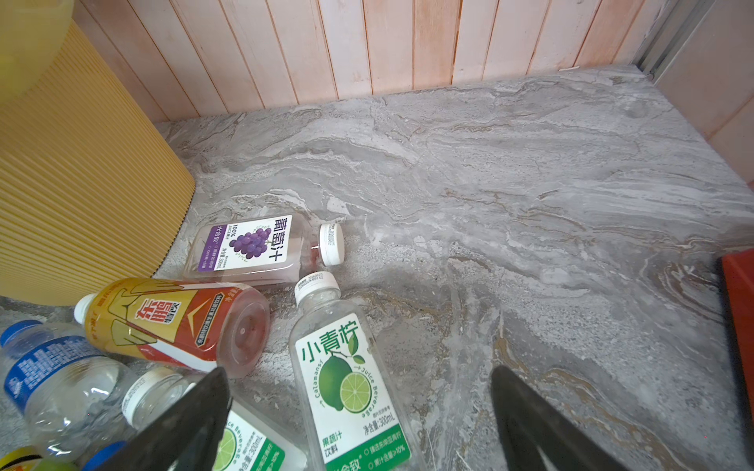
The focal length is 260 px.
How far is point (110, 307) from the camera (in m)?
0.222
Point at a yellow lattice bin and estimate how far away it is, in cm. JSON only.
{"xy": [98, 185], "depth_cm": 25.4}
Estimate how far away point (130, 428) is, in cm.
21.4
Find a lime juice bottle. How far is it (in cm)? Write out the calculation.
Position in the image: (359, 434)
Edge pixels: (300, 399), (383, 365)
Span in the image = √((383 − 300)² + (399 − 365)²) = 90 px
Physical span ≈ 6.3 cm
Depth = focal length × physical span ÷ span in the image = 260 × 6.3 ÷ 90 = 18.2 cm
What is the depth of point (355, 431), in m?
0.171
